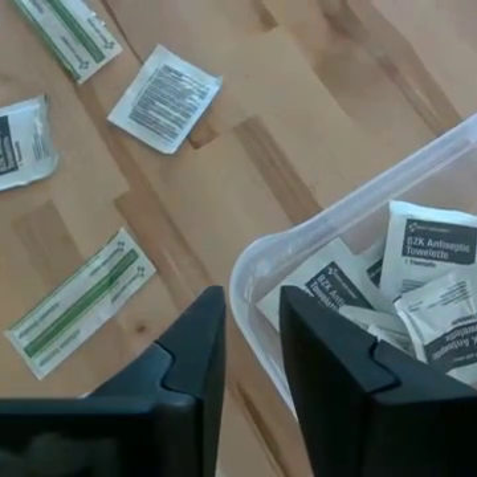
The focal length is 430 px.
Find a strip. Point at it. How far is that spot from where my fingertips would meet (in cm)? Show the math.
Where the fingertips would meet: at (262, 308), depth ≈ 10.9 cm
Strip: at (47, 335), depth ≈ 24.0 cm
Ahead = object depth - fingertip depth = 24.0 - 10.9 = 13.1 cm
Right of the fingertips ≈ -10.7 cm
Down from the fingertips ≈ 3.8 cm
Distance = √(ahead² + right² + down²) = √(13.1² + (-10.7)² + 3.8²) = 17.3 cm
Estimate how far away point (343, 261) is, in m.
0.227
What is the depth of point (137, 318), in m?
0.239
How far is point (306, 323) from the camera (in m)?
0.084
